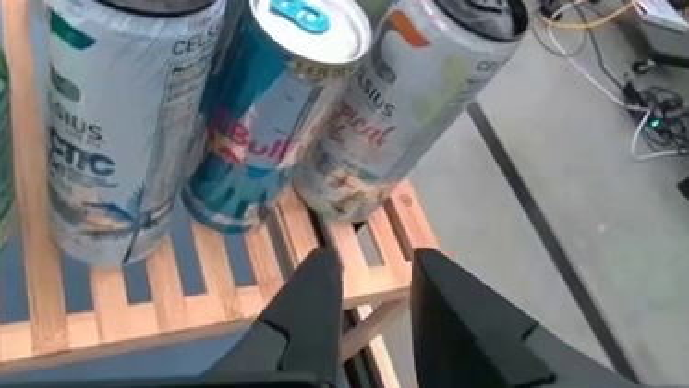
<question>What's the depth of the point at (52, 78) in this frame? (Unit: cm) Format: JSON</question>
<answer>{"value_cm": 19.7}</answer>
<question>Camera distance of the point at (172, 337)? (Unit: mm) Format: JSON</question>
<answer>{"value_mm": 288}</answer>
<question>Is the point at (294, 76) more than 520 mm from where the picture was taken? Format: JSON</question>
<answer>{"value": false}</answer>
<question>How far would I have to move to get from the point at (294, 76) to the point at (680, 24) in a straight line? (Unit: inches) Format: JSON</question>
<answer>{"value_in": 136.3}</answer>
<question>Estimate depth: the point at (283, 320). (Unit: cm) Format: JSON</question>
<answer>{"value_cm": 7.4}</answer>
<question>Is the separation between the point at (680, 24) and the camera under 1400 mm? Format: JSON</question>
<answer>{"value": false}</answer>
